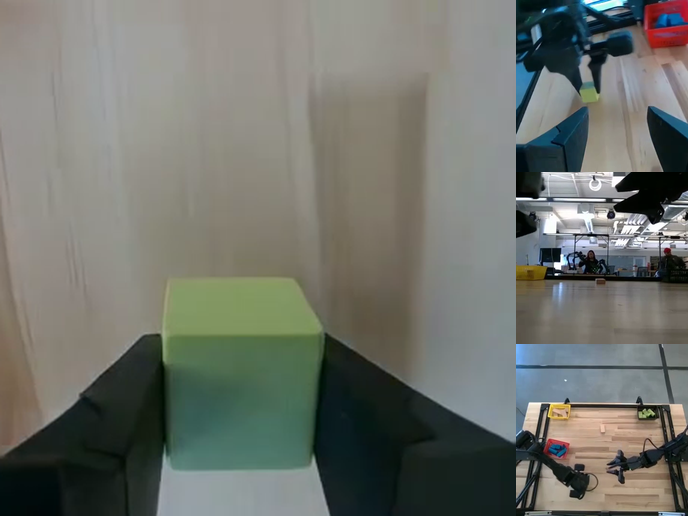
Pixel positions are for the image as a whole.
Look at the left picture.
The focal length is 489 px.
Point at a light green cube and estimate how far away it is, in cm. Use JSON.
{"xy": [241, 362], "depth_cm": 8.7}
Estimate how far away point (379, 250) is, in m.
0.128
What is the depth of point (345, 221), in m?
0.128
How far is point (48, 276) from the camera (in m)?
0.130
